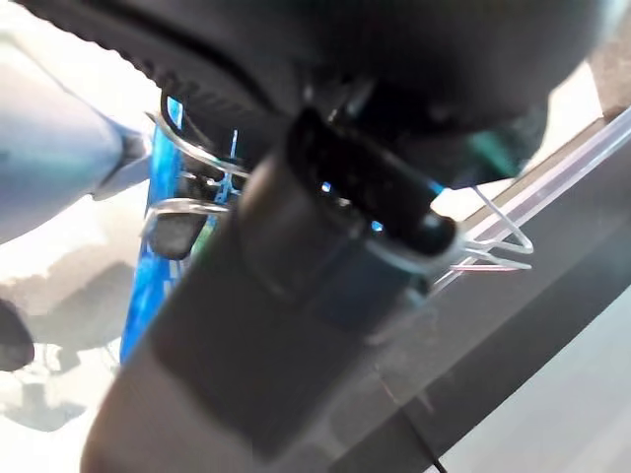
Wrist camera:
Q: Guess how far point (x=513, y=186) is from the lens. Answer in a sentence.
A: Point (x=513, y=186) appears at a camera distance of 58.1 cm.
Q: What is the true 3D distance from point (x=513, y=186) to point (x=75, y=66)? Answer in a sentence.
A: Going straight from point (x=513, y=186) to point (x=75, y=66) covers 73.9 cm.
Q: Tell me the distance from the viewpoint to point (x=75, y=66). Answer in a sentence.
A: By my estimate, point (x=75, y=66) is 37.4 cm from the camera.
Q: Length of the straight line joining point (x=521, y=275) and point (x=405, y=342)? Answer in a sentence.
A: The direct distance between point (x=521, y=275) and point (x=405, y=342) works out to 21.8 cm.
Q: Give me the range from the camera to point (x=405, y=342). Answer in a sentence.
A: The distance between the lens and point (x=405, y=342) is 43.0 cm.
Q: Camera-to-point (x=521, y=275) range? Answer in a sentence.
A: The camera is separated from point (x=521, y=275) by 46.4 cm.
